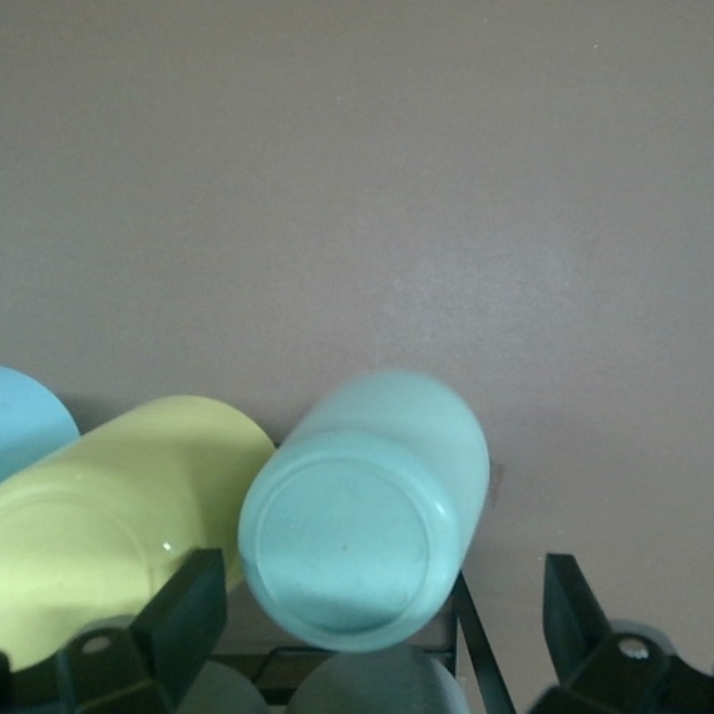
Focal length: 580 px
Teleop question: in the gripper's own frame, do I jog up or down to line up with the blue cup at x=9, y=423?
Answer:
The gripper should go up.
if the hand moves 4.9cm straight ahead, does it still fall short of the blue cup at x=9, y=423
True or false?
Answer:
False.
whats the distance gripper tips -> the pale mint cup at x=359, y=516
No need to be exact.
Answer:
roughly 0.03m
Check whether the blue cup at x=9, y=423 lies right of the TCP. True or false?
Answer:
False.
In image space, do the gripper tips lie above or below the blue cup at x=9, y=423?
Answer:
In the image, the gripper tips are below the blue cup at x=9, y=423.
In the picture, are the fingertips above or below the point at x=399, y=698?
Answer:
The fingertips appear above the point at x=399, y=698 in the picture.
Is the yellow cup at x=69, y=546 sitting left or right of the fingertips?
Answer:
Hmm, left.
